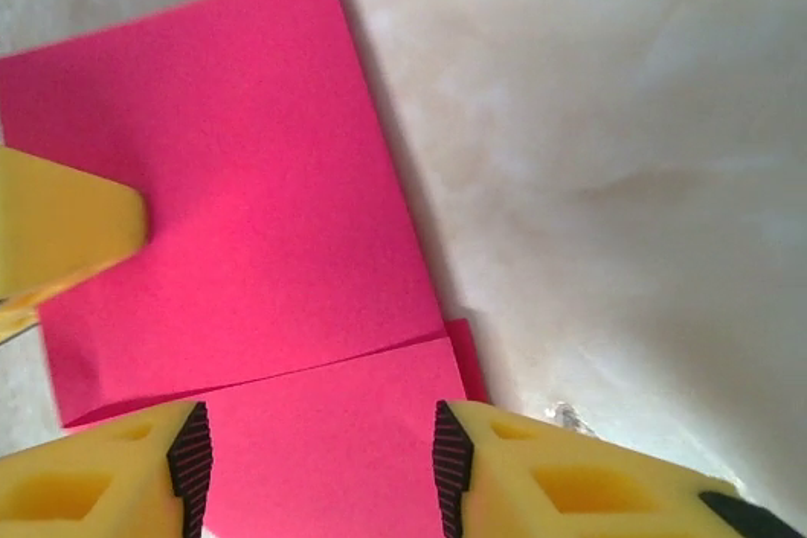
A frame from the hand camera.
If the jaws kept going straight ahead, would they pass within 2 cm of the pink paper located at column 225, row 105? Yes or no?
no

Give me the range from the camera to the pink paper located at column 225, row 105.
15.4 cm

